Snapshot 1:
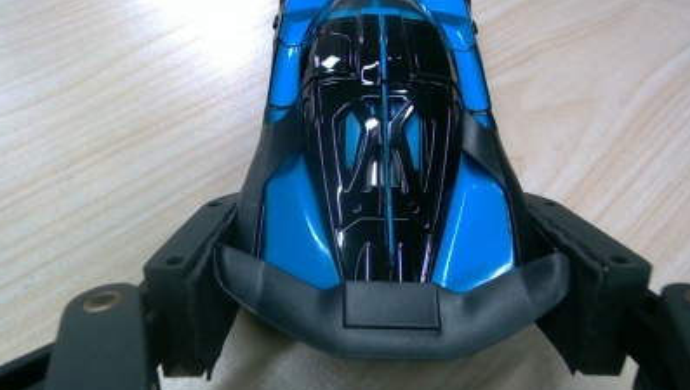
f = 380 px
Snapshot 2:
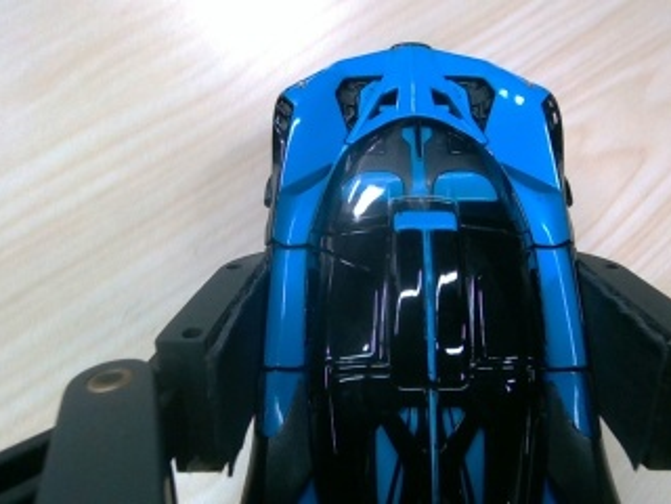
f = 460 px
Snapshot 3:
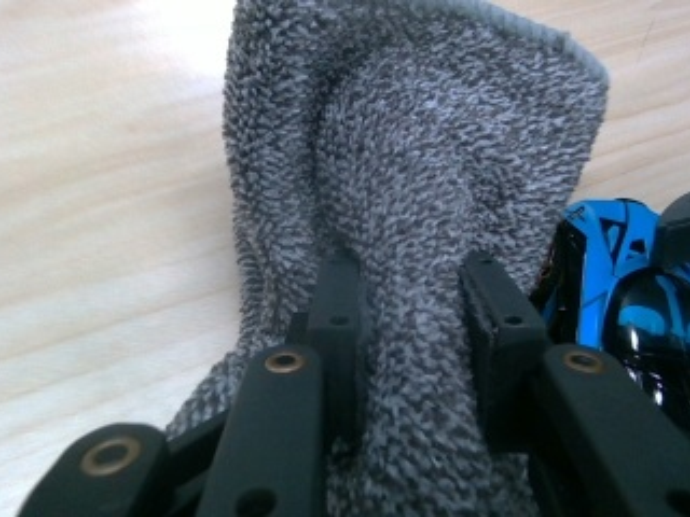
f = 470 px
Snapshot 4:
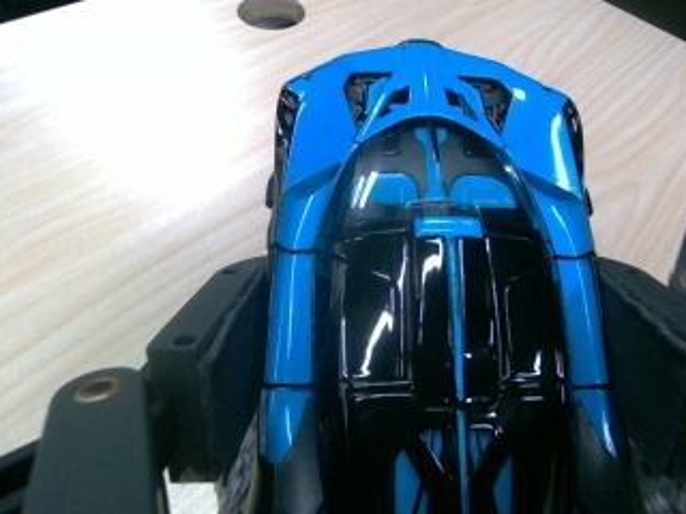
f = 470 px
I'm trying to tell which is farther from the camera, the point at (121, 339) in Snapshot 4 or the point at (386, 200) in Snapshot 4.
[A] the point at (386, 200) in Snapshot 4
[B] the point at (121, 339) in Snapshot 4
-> B
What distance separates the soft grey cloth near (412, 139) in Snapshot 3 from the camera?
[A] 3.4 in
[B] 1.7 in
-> A
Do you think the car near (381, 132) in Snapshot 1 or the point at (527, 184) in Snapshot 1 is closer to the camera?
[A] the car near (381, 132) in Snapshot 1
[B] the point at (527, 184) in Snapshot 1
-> A
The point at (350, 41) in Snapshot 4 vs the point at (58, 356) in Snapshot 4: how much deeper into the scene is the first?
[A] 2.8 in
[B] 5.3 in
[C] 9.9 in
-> B
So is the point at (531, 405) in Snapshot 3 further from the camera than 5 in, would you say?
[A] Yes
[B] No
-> B
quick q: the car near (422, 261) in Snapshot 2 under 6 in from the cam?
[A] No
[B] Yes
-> B
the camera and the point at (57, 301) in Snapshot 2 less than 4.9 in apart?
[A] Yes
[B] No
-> B
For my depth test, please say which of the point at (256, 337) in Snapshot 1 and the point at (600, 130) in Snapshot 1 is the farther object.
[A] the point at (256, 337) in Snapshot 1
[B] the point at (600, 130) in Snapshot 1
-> B
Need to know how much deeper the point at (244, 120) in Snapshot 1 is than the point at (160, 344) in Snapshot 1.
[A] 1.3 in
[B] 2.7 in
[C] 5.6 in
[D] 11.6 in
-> B
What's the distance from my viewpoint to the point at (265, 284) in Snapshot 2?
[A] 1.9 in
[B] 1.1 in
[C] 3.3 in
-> C
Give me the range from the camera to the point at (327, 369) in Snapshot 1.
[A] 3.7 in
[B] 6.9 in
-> A
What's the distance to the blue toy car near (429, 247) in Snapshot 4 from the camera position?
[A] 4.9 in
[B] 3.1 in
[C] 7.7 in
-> B
